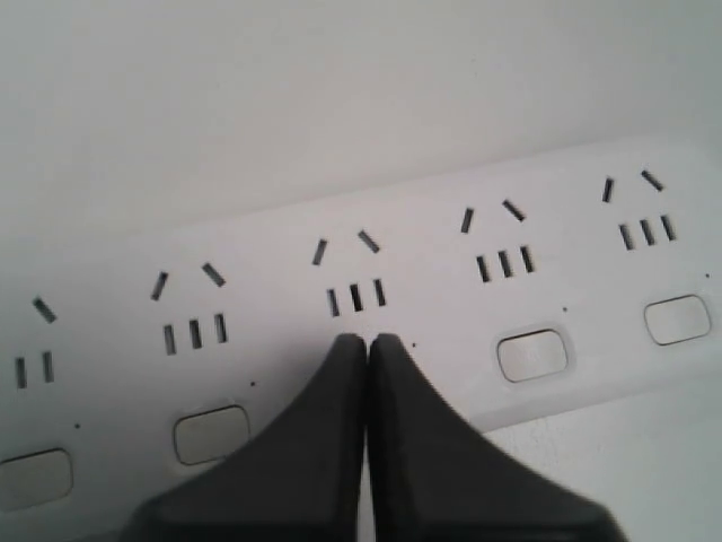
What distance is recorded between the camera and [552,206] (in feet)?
0.542

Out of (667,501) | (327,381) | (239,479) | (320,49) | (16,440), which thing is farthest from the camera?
(320,49)

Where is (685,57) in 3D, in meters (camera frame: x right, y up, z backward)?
(0.115, 0.067, -0.198)

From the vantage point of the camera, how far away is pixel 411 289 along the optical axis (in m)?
0.154

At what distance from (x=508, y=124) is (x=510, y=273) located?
55 mm

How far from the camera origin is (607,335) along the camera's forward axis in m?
0.156

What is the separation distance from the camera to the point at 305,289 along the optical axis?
151mm

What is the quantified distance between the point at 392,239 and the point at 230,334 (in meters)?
0.051

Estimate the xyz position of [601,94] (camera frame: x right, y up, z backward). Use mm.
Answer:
(82, 52, -190)

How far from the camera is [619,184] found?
0.169 m

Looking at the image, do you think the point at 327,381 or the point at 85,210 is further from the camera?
the point at 85,210

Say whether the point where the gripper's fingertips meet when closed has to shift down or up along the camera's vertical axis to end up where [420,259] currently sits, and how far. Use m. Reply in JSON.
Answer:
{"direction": "up", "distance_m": 0.031}

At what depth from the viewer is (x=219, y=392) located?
143 mm

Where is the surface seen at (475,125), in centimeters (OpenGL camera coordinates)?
(3.8, 4.0, -18.4)

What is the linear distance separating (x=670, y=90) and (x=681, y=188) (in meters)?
0.043

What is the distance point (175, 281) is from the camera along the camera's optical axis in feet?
0.489

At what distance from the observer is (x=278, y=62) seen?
0.185 m

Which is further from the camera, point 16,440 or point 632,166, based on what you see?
point 632,166

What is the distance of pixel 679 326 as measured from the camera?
15.9cm

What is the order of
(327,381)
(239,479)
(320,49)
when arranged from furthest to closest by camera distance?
(320,49) > (327,381) > (239,479)

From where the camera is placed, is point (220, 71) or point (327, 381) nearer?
point (327, 381)

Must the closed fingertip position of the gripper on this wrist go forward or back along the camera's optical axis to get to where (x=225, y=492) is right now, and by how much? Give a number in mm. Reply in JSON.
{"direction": "back", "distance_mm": 62}

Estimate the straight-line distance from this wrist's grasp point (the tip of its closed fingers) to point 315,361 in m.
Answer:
0.030

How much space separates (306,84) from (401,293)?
79 mm

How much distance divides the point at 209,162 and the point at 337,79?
0.166 ft

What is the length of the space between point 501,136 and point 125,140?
0.392 feet

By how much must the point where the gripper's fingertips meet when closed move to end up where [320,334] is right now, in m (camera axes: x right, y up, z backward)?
(-0.012, 0.011, -0.028)
